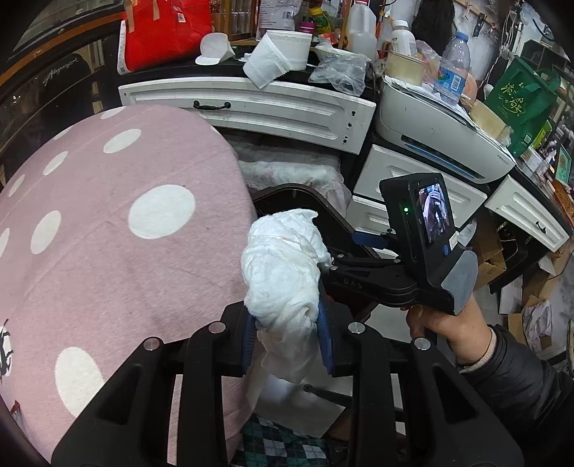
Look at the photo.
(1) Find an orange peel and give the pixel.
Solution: I can't tell, because I don't see any orange peel.
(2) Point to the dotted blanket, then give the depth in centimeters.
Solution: <108, 234>, 16 cm
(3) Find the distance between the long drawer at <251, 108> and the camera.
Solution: About 46 cm from the camera.
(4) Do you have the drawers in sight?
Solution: Yes
